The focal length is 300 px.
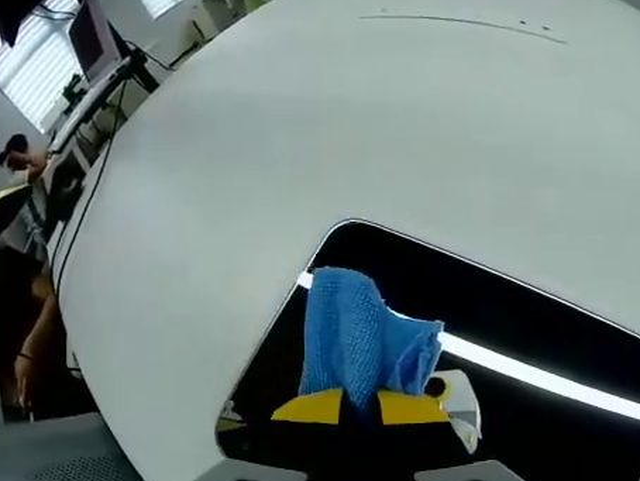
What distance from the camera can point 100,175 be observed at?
432mm

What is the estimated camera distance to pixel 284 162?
0.23 metres

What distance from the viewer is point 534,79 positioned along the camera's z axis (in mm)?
194

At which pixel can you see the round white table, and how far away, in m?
(440, 113), 0.203 m

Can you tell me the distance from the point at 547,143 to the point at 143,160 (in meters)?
0.46

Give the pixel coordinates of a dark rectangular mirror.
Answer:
[553,325]

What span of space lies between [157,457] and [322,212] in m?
0.21

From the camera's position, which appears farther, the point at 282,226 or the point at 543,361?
the point at 282,226

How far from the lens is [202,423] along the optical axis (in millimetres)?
148

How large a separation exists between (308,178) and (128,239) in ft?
0.68

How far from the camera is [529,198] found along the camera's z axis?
0.15 m

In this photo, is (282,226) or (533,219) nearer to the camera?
(533,219)

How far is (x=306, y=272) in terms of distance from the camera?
0.17 metres

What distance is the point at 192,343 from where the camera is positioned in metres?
0.18

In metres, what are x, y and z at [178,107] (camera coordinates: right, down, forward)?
(-0.230, -0.215, 0.405)

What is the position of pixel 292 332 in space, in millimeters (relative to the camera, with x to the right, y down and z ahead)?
(-15, 49, 153)

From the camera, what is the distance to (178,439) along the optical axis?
147 mm

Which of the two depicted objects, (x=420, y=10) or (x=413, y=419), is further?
(x=420, y=10)

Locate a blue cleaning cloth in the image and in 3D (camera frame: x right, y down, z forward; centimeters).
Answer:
[355,339], at (1.3, 3.7, 10.6)

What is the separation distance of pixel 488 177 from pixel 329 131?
0.424ft
